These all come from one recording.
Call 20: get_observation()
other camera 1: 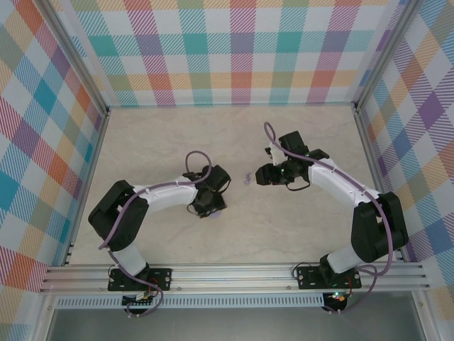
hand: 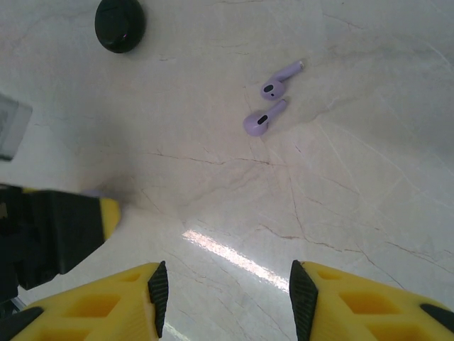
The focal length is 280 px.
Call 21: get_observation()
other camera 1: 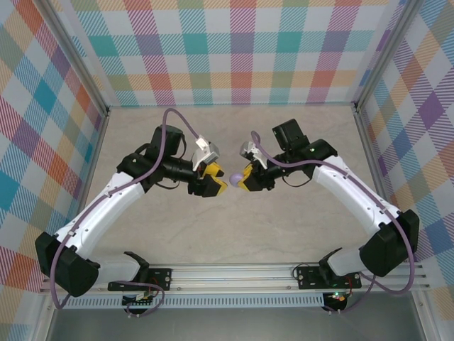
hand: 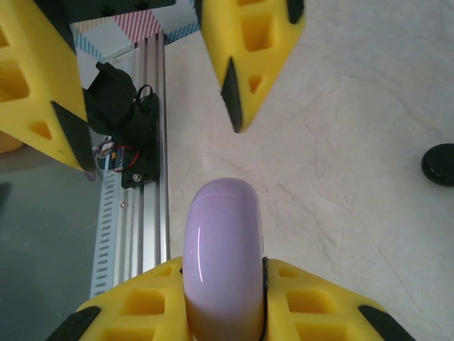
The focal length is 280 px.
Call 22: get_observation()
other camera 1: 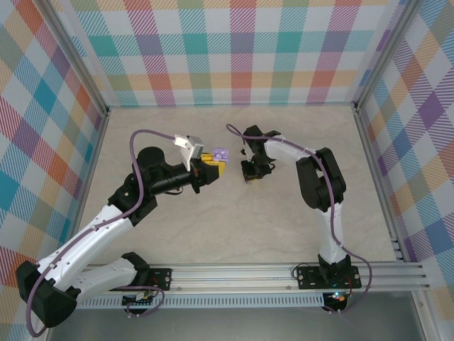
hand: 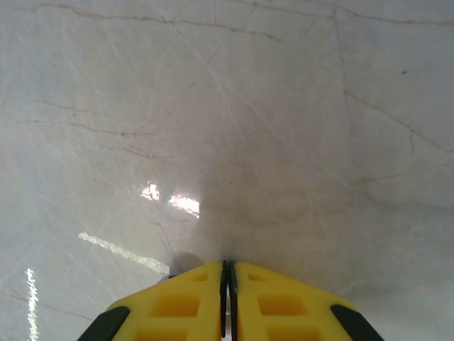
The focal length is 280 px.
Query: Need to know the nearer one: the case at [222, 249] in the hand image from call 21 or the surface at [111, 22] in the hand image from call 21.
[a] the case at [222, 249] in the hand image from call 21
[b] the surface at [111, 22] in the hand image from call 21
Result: [a] the case at [222, 249] in the hand image from call 21
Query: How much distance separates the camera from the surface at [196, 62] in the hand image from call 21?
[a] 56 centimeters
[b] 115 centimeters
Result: [a] 56 centimeters
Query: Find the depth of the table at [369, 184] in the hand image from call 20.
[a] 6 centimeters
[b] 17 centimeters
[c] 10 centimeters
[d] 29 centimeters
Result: [b] 17 centimeters
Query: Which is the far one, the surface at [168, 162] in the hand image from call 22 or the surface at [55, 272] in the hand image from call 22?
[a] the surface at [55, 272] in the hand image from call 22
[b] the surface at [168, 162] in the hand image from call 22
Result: [a] the surface at [55, 272] in the hand image from call 22
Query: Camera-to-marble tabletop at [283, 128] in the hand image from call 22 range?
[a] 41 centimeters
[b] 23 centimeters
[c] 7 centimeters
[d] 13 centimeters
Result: [c] 7 centimeters
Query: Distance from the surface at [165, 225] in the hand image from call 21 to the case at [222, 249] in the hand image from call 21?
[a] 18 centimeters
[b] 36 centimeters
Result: [b] 36 centimeters
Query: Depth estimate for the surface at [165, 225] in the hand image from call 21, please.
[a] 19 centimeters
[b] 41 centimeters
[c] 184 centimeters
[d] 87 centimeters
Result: [b] 41 centimeters
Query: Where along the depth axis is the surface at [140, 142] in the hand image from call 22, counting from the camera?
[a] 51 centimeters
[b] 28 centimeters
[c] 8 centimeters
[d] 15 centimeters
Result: [c] 8 centimeters
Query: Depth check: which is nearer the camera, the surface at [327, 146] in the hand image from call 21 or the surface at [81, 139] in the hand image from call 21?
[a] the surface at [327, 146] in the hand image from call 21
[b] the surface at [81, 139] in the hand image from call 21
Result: [b] the surface at [81, 139] in the hand image from call 21
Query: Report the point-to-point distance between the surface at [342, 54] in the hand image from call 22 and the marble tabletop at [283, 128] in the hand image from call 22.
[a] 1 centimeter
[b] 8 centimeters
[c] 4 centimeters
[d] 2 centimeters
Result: [d] 2 centimeters
